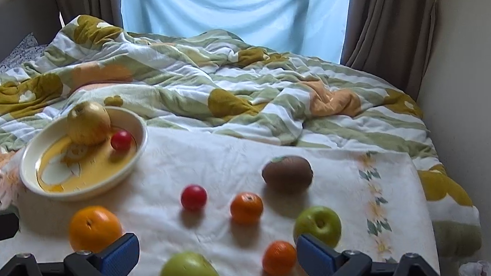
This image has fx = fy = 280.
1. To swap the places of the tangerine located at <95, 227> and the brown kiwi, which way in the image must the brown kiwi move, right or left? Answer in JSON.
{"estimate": "left"}
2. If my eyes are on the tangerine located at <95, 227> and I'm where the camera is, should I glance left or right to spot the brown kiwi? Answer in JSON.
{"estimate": "right"}
